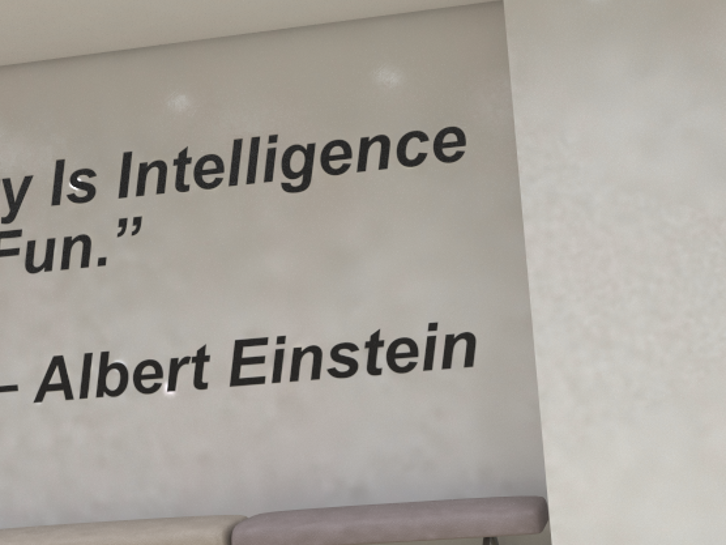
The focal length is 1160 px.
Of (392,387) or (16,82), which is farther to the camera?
(16,82)

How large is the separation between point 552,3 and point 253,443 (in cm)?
328

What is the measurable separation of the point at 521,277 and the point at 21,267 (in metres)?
3.28

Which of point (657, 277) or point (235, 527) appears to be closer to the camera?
point (657, 277)

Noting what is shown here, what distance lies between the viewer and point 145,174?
7609 mm

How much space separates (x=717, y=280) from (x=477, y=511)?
6.15 feet

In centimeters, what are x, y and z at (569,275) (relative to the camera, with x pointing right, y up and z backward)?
(109, -1, -606)

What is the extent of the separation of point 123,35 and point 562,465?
12.2ft

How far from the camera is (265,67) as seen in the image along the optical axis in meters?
7.42

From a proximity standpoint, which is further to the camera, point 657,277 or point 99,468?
point 99,468

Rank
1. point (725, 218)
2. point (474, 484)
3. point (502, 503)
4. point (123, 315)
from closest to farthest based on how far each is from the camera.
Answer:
point (725, 218), point (502, 503), point (474, 484), point (123, 315)

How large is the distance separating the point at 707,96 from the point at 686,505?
213 centimetres

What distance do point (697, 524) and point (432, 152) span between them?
2.74 meters

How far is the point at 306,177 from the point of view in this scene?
7.33 m

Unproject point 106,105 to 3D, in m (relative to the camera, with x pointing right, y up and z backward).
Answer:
(-1.64, 1.07, -7.69)

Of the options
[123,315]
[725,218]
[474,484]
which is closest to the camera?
[725,218]

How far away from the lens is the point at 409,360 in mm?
7142

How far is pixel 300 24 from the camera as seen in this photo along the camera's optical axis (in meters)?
7.25

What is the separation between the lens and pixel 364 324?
7.22 m

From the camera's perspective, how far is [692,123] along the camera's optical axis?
19.4 feet

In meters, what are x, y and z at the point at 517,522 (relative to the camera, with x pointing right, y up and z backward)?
(0.86, -1.39, -6.38)

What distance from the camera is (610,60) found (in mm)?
6031

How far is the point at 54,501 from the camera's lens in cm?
773
